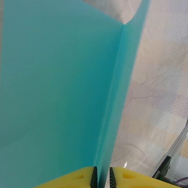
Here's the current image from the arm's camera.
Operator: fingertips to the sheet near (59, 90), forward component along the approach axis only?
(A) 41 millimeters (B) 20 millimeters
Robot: A
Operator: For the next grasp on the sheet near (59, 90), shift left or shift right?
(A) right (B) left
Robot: B
